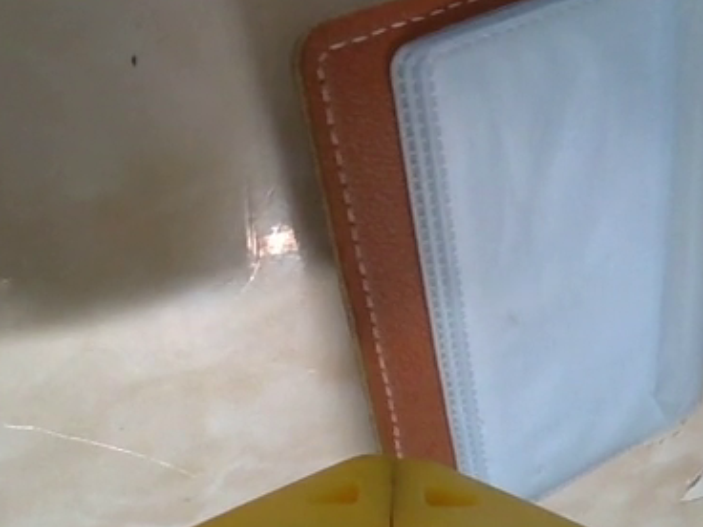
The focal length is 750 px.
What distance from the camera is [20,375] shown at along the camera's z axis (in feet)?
0.358

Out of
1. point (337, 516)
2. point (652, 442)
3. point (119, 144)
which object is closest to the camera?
point (337, 516)

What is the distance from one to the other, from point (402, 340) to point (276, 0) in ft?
0.181

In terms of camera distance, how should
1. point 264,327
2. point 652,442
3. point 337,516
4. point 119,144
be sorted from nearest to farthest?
point 337,516 → point 119,144 → point 264,327 → point 652,442

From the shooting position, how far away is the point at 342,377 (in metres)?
0.132

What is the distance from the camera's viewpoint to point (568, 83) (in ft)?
0.369

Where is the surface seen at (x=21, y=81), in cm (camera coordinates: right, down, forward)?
(-3.9, -2.2, 9.0)

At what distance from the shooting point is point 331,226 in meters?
0.110

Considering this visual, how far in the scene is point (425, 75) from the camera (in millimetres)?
101

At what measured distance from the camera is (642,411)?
15.9 centimetres

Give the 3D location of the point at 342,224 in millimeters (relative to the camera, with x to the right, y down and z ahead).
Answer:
(-1, -6, 109)

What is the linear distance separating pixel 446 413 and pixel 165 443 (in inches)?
1.86

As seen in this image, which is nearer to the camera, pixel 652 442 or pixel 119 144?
pixel 119 144

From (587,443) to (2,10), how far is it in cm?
13.1

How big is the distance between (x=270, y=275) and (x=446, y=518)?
52 millimetres

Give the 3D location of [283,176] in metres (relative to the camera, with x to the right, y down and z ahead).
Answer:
(-0.010, -0.013, 0.110)

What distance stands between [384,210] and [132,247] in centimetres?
3.6

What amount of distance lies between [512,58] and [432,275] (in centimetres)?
3.5

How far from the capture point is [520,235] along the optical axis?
0.399 ft

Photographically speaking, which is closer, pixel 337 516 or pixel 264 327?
pixel 337 516

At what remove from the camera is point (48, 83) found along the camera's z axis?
92mm

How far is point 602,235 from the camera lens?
0.129m

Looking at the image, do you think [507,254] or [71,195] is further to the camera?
[507,254]
